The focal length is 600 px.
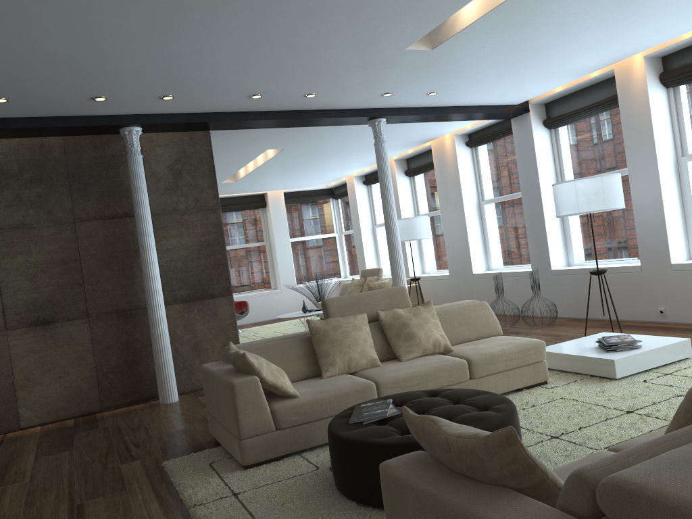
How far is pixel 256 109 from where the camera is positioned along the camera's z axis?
6.60 m

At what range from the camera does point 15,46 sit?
13.4ft

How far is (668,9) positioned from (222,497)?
5273mm

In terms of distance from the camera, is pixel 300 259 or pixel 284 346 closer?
pixel 284 346

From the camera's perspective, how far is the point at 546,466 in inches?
65.7

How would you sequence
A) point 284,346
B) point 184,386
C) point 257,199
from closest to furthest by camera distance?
point 284,346, point 184,386, point 257,199

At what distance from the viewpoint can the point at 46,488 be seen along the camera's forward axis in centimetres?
402

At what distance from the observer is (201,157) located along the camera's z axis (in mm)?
6813

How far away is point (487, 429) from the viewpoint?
114 inches

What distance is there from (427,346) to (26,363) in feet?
13.3

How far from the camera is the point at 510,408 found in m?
3.16

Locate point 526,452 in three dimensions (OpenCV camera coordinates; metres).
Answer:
(0.47, 0.51, 1.57)

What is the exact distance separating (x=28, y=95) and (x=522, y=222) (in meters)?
6.86

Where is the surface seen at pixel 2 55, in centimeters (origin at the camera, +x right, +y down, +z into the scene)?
(-242, -143, 421)

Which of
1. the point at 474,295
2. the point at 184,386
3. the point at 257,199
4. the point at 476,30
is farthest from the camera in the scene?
the point at 257,199

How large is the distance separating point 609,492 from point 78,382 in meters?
5.91

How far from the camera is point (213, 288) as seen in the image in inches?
267

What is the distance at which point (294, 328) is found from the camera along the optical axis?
37.4ft

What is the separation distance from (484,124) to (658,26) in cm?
380

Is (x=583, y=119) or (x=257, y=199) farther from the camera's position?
(x=257, y=199)

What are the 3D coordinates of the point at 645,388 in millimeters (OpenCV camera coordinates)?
(2163, 934, 4326)

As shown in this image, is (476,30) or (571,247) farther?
(571,247)

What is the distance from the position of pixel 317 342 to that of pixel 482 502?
10.0ft
